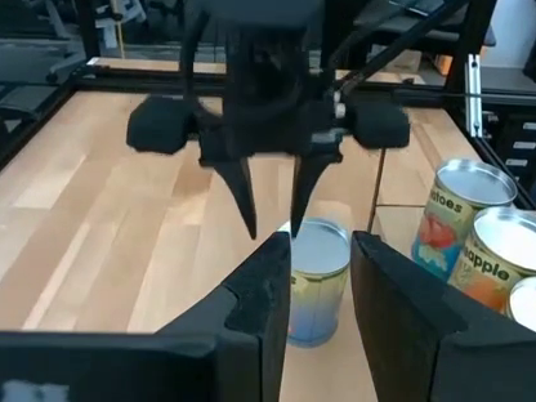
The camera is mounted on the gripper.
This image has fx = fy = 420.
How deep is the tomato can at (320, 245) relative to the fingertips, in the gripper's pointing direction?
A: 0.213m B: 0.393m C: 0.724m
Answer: A
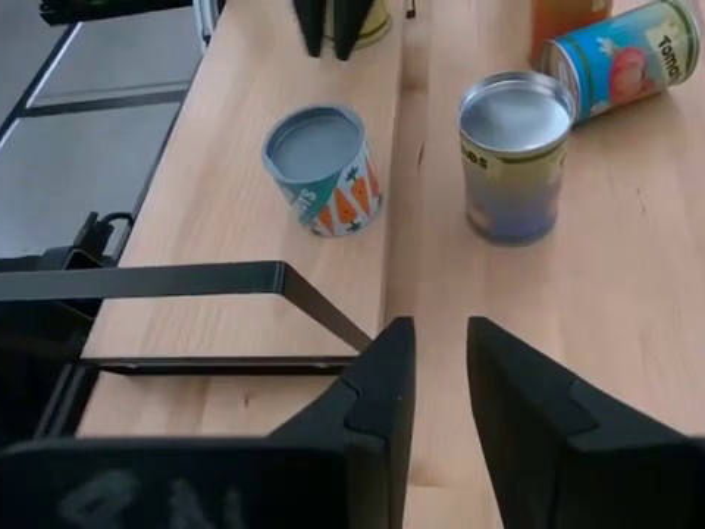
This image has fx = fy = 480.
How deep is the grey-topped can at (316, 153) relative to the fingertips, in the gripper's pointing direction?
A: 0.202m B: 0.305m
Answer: A
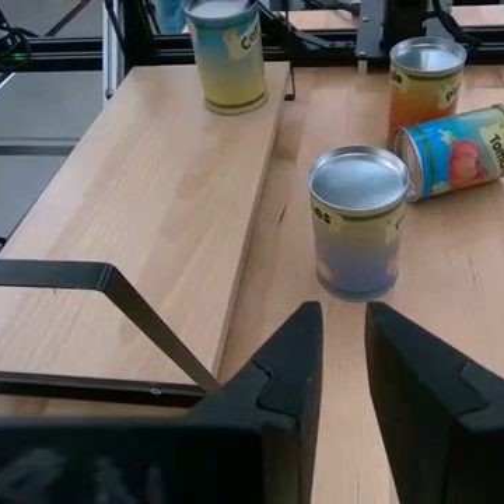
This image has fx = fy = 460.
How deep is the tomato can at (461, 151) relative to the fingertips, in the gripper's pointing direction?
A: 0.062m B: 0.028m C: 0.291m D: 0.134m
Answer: C
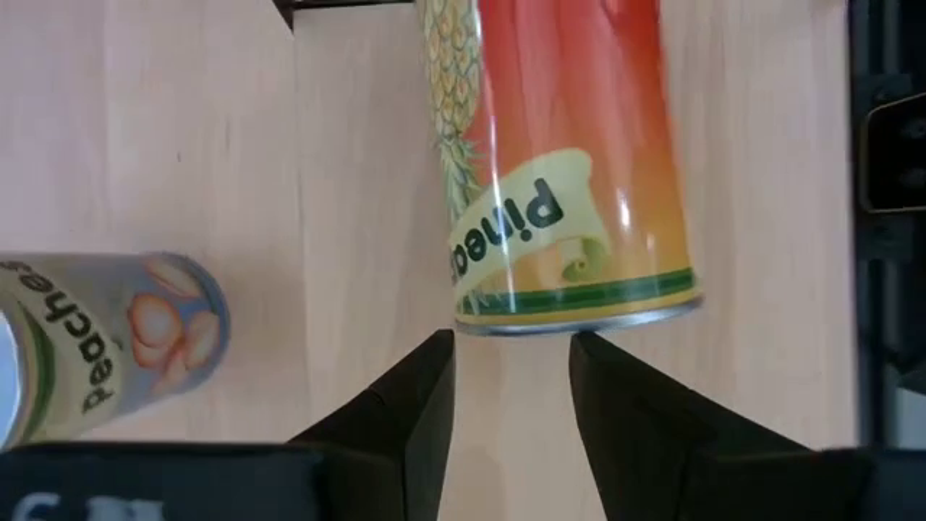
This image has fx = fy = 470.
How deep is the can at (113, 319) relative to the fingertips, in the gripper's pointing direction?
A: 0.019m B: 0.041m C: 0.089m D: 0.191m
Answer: B
